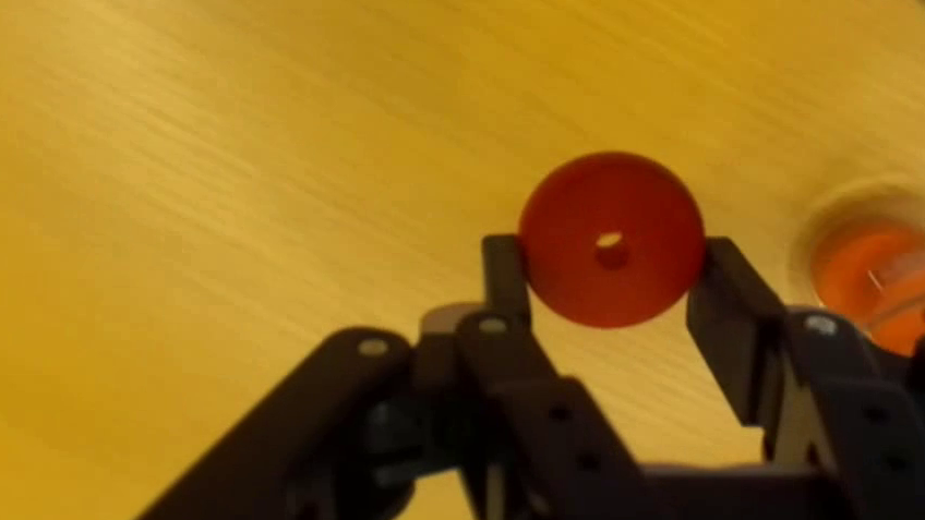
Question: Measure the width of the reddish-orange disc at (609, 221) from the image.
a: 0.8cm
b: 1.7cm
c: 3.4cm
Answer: c

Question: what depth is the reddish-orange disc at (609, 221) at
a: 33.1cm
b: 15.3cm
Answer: b

